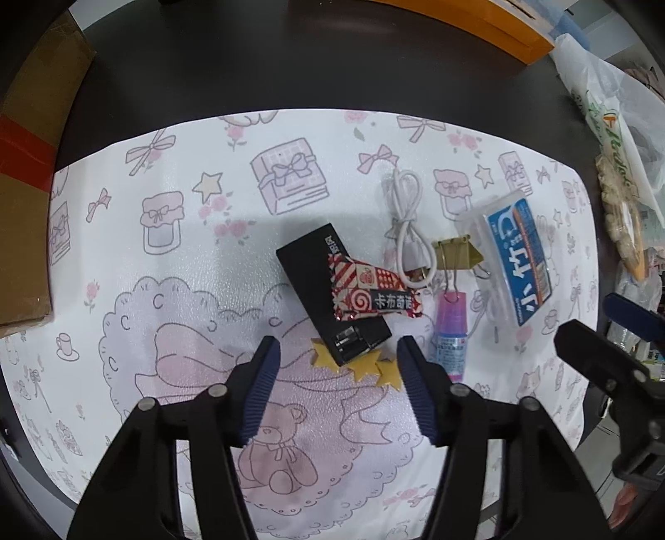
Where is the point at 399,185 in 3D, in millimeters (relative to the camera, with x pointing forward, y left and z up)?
(140, -37, 53)

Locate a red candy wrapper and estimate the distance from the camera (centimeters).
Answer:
[370,290], 11.3 centimeters

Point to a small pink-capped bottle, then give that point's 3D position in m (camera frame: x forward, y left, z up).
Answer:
[451,327], at (0.135, -0.066, -0.030)

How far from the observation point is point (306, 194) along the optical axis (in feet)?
0.44

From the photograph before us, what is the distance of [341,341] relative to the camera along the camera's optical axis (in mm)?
121

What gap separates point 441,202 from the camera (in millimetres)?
150

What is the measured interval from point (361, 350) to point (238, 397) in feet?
0.22

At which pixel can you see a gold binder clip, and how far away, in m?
(455, 254), 0.129 m

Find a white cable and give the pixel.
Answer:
(405, 219)

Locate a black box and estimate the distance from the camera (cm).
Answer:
[320, 286], 12.2 cm

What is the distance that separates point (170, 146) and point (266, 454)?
7.98 inches

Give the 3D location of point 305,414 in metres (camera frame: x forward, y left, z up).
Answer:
(0.134, 0.018, -0.082)

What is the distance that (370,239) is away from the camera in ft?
0.46

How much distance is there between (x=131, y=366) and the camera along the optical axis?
115 millimetres

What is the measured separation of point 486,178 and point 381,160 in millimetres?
86

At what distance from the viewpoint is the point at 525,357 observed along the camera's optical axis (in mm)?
166

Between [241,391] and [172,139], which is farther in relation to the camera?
[172,139]

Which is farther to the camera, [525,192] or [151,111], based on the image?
[525,192]

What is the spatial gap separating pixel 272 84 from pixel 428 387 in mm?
188

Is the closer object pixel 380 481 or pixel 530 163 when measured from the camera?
pixel 380 481

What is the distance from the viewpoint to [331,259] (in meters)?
0.11

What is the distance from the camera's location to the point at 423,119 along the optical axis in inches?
5.86
